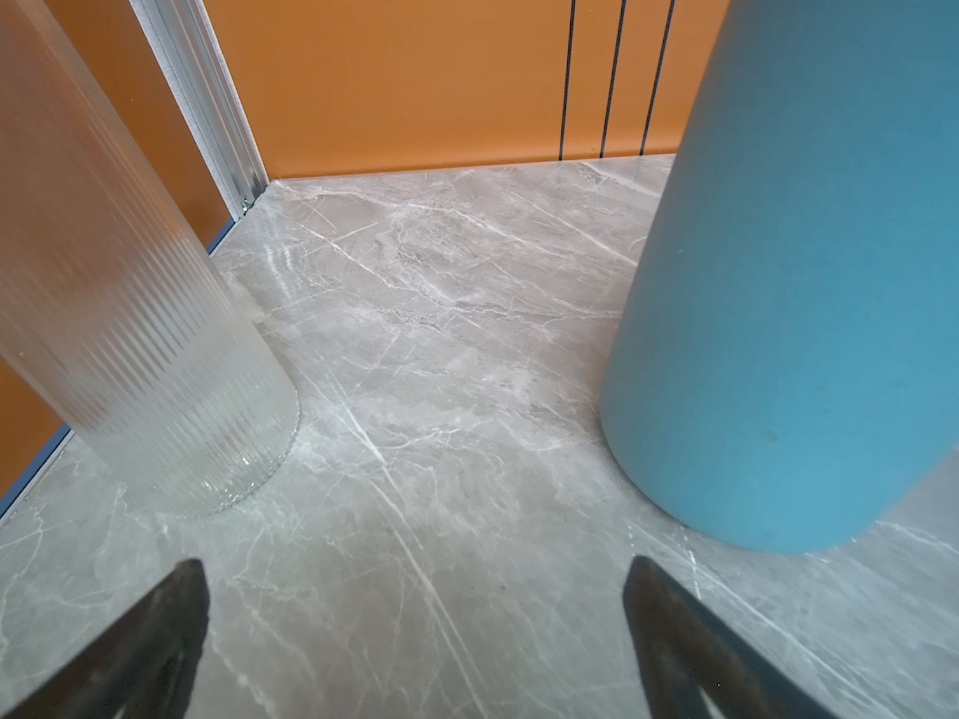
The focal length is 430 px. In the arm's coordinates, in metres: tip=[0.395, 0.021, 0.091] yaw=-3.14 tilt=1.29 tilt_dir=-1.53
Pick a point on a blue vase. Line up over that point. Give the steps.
Blue vase: at (833, 325)
Where the gripper would land: (443, 675)
Error right in the image ~ 0.102 m
Error up in the image ~ 0.039 m
Image right, in the arm's axes = (cos(yaw), sin(yaw)) = (cos(-3.14), sin(-3.14)) = (-1.000, -0.002)
Image up, in the arm's axes = (-sin(yaw), cos(yaw)) = (0.002, -1.000)
Move = error right * image right + error up * image up = 0.102 * (-1.000, -0.002) + 0.039 * (0.002, -1.000) = (-0.102, -0.039) m
New position = tip + move = (0.395, 0.021) + (-0.102, -0.039) = (0.293, -0.018) m
Length of the move = sqrt((-0.102)**2 + (-0.039)**2) = 0.109 m
Lined up before the move (within 0.02 m)? 0.109 >= 0.02, so no
